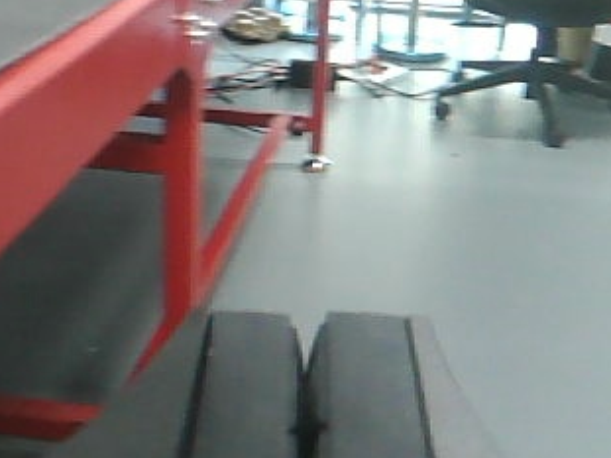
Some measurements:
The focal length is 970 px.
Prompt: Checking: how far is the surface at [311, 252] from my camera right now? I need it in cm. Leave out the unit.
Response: 221.3

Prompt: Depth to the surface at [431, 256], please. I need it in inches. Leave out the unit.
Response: 87.0

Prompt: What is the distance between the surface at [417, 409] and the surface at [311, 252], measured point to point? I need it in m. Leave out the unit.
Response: 2.108

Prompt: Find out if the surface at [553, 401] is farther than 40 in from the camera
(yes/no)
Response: Yes.

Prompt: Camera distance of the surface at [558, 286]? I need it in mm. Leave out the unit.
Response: 2094

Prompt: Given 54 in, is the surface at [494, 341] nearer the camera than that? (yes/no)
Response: No.

